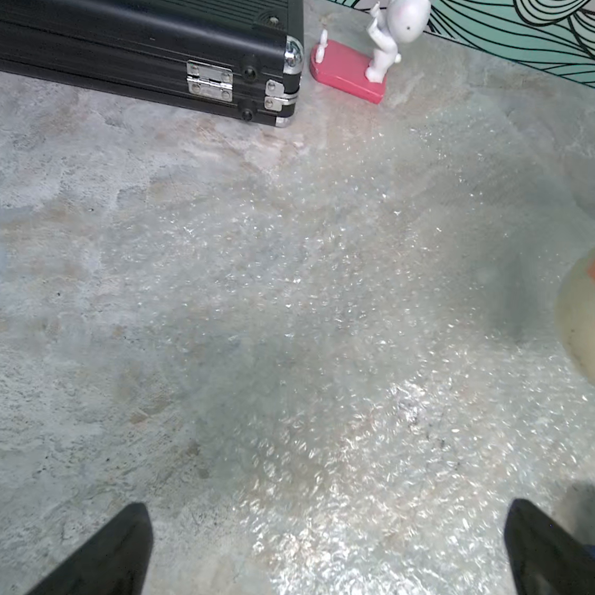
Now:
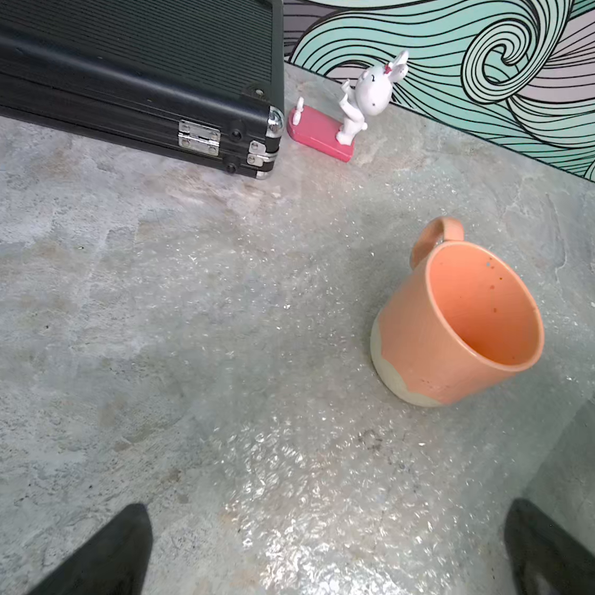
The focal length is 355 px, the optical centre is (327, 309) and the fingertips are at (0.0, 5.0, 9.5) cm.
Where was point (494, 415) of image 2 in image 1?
[549, 387]
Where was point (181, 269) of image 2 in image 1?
[195, 230]
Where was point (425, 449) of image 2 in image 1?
[470, 425]
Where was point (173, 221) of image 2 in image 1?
[187, 177]
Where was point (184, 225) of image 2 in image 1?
[198, 182]
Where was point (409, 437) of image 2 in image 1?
[452, 412]
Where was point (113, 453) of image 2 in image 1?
[129, 426]
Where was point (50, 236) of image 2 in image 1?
[59, 199]
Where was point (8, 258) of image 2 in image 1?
[17, 223]
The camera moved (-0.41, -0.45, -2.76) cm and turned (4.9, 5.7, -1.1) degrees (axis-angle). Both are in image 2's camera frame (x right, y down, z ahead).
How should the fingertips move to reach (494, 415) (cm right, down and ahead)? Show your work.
Same point in image 1: (549, 387)
Lens distortion: small, but non-square pixels can throw off triangulation
Depth by eye ≈ 31.2 cm
Right of the camera ≈ 14.7 cm
Down from the camera ≈ 8.7 cm
Offset = (right, down, depth) − fingertips = (14.7, 8.7, 31.2) − (0.0, 5.0, 9.5) = (14.7, 3.7, 21.7) cm
Would the fingertips close on that exact spot? no
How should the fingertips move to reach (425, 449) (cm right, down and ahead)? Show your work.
Same point in image 1: (470, 425)
Lens distortion: small
With the camera's turn undone = (470, 425) rotated by (-4.9, -5.7, 1.1) degrees = (432, 457)
Disparity in y = 457 − 449 = 8 px, too small to triangulate
Depth by eye ≈ 27.4 cm
Right of the camera ≈ 7.6 cm
Down from the camera ≈ 10.1 cm
Offset = (right, down, depth) − fingertips = (7.6, 10.1, 27.4) − (0.0, 5.0, 9.5) = (7.6, 5.1, 17.9) cm
Would the fingertips close on that exact spot? no
